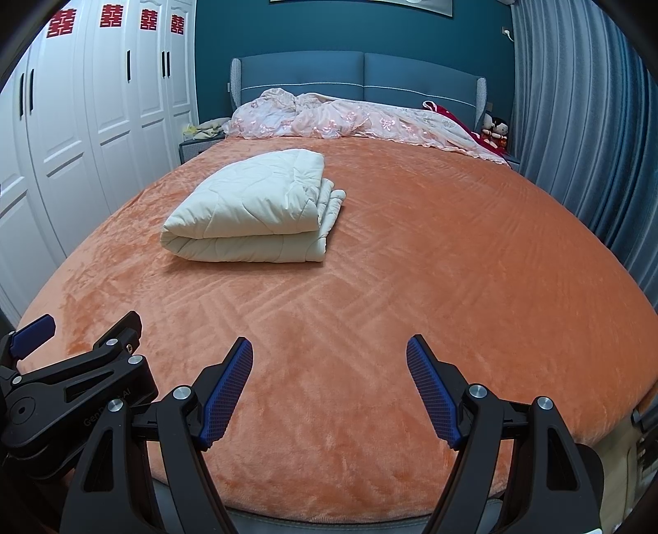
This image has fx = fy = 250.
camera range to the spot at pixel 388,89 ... 142.5 centimeters.
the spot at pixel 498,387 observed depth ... 21.7 centimeters.
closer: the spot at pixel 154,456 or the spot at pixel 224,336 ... The spot at pixel 154,456.
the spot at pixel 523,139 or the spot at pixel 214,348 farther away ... The spot at pixel 523,139.
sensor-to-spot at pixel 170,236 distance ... 32.9 centimeters.
